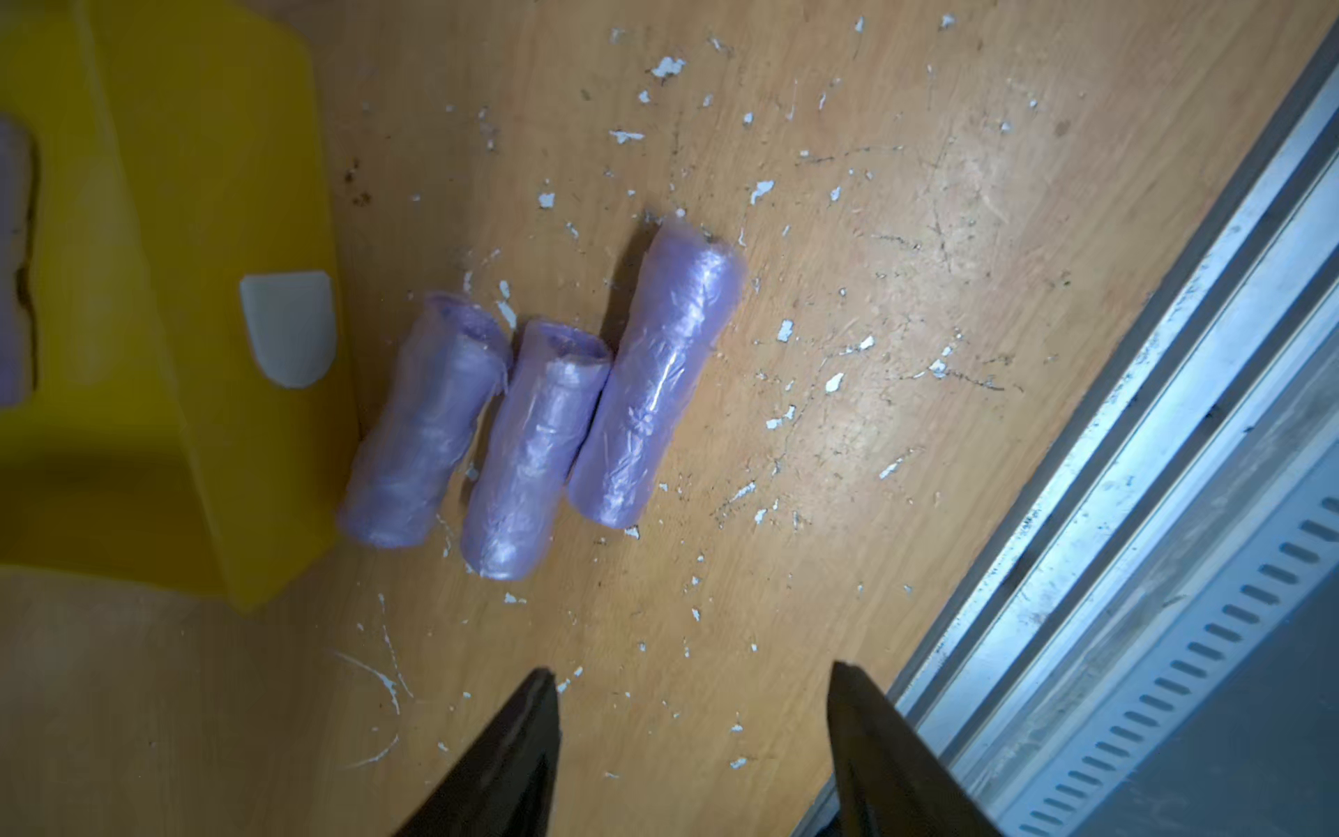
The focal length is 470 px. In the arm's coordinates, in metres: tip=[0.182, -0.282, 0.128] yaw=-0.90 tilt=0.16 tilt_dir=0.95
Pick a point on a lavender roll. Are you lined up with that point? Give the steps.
Lavender roll: at (541, 425)
Going straight down, the gripper lands at: (697, 455)
Gap right in the picture ~ -0.058 m
Gap up in the picture ~ 0.024 m
Picture right, in the arm's axes = (cos(yaw), sin(yaw)) = (cos(-0.90), sin(-0.90)) = (0.622, -0.783)
Picture up, in the arm's axes = (-sin(yaw), cos(yaw)) = (0.783, 0.622)
Move = gap right * picture right + gap up * picture up = -0.058 * (0.622, -0.783) + 0.024 * (0.783, 0.622) = (-0.017, 0.060) m
New position = tip + move = (0.182, -0.282) + (-0.017, 0.060) = (0.165, -0.222) m
Length of the move = sqrt((-0.017)**2 + 0.060**2) = 0.062 m
Lined up (within 0.02 m)? 0.062 >= 0.02, so no
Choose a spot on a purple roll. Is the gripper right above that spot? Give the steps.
Purple roll: at (690, 280)
Going straight down, the gripper lands at: (697, 455)
Gap right in the picture ~ -0.001 m
Gap up in the picture ~ 0.072 m
Picture right, in the arm's axes = (cos(yaw), sin(yaw)) = (cos(-0.90), sin(-0.90)) = (0.622, -0.783)
Picture up, in the arm's axes = (-sin(yaw), cos(yaw)) = (0.783, 0.622)
Move = gap right * picture right + gap up * picture up = -0.001 * (0.622, -0.783) + 0.072 * (0.783, 0.622) = (0.056, 0.046) m
New position = tip + move = (0.182, -0.282) + (0.056, 0.046) = (0.238, -0.236) m
Length of the move = sqrt(0.056**2 + 0.046**2) = 0.072 m
Lined up (within 0.02 m)? 0.072 >= 0.02, so no
